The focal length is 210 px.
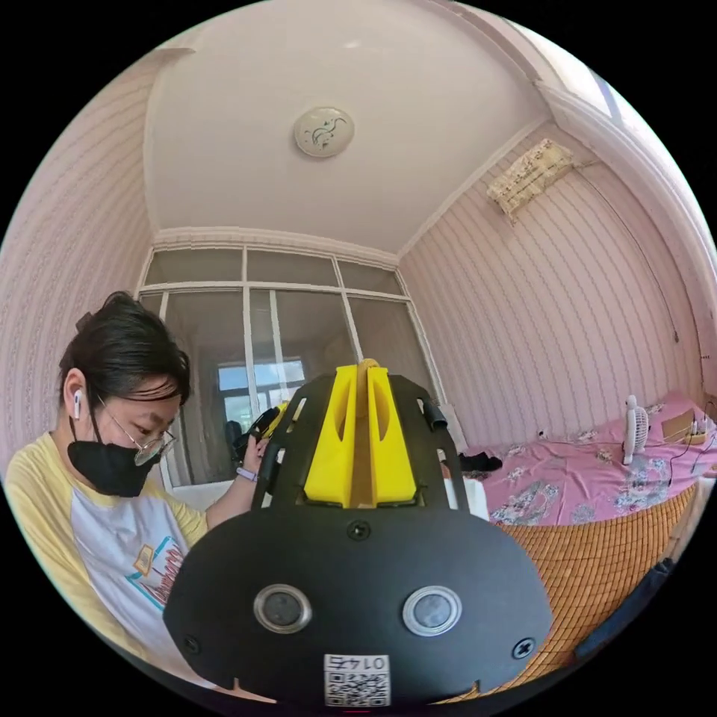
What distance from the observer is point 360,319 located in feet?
8.344

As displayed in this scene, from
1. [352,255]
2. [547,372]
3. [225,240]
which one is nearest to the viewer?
[547,372]

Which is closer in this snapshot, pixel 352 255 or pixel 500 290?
pixel 500 290

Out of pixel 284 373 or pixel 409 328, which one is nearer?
pixel 284 373

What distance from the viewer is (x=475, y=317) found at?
2068 mm

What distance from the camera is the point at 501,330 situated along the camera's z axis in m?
1.811

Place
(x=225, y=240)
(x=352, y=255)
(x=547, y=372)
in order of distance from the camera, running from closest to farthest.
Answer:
(x=547, y=372) → (x=225, y=240) → (x=352, y=255)

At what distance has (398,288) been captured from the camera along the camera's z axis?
9.747 feet

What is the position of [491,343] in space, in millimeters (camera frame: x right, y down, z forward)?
(1397, -248, 1946)

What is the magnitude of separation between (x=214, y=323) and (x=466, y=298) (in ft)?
9.054

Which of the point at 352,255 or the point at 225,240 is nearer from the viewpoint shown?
the point at 225,240

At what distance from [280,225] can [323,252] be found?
26.24 inches

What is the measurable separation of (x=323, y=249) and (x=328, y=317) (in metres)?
1.003

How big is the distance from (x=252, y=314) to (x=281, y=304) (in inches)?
13.81

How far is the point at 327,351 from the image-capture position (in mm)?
2257

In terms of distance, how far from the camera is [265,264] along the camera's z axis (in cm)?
221.4

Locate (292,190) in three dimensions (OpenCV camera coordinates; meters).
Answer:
(-0.670, -1.810, 1.637)

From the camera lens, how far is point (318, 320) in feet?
7.584

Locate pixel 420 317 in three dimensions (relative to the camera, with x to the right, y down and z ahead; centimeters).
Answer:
(87.6, -69.3, 281.3)

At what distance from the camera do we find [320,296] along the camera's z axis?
93.91 inches

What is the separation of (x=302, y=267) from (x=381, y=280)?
112.8 cm

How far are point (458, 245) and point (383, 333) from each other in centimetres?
143.1

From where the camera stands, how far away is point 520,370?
5.500ft
